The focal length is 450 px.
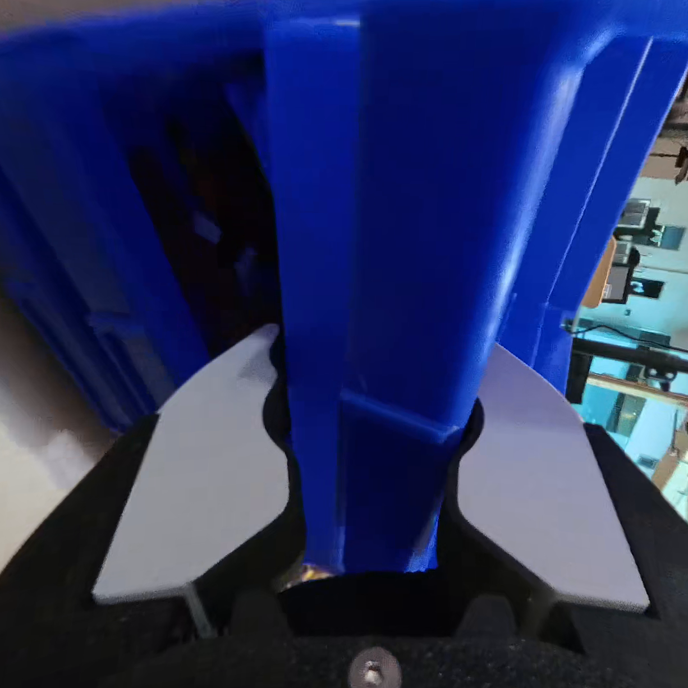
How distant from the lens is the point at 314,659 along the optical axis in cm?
5.0

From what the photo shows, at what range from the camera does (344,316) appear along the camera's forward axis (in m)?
0.096

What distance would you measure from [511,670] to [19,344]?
0.221m

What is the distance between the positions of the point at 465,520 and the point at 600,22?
0.068 m

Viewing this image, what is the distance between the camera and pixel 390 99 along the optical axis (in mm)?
63

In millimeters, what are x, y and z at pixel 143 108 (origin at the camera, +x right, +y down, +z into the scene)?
(-69, -82, 168)

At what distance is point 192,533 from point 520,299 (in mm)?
351

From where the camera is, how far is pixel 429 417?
90mm

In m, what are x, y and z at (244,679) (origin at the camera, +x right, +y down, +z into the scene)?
(-0.010, 0.037, 0.049)

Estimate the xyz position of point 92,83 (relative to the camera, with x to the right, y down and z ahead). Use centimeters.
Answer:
(-5.2, -5.4, 10.2)

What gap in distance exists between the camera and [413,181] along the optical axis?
6.7 centimetres

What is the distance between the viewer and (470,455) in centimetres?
8.1

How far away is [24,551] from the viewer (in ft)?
0.222

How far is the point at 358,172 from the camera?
7.1cm

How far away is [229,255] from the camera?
19.6 cm
